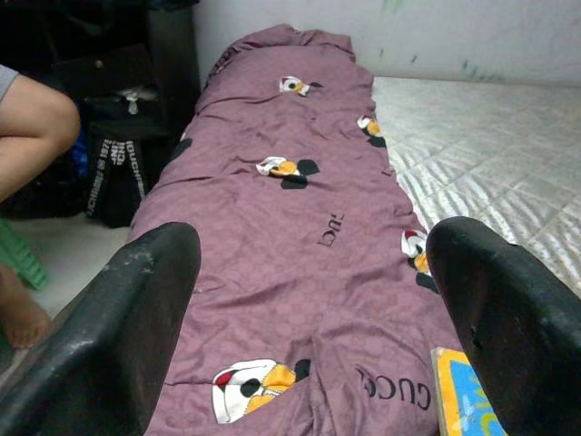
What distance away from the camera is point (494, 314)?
0.07 metres

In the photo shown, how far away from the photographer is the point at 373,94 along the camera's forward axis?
3.918ft

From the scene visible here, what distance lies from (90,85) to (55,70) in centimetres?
8.7

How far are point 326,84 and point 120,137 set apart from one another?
0.63m

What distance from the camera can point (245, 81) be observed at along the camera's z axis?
1074 mm

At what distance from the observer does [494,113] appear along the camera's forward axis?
3.644 ft

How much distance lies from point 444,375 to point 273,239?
0.31 m

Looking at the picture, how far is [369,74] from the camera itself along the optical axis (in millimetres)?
1183

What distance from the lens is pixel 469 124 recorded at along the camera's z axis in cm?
103.9

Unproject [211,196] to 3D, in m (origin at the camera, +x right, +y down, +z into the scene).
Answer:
(-0.150, -0.041, 0.697)

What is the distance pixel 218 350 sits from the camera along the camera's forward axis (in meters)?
0.43

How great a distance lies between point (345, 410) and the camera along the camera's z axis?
0.33 meters

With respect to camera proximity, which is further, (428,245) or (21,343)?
(21,343)

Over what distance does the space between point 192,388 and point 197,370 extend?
0.80 inches

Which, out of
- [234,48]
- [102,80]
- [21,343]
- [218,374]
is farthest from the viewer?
[234,48]

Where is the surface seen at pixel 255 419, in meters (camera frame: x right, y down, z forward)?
(-0.033, 0.186, 0.341)

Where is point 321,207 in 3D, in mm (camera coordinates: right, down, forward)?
(55, -19, 673)

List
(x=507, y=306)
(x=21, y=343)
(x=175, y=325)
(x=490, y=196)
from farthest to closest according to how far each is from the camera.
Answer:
(x=21, y=343), (x=490, y=196), (x=175, y=325), (x=507, y=306)

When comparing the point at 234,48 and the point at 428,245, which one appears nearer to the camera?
the point at 428,245

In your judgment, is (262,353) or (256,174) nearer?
(262,353)

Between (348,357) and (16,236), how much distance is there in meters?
0.89

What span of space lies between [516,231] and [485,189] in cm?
13.6

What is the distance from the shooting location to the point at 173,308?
0.08 m
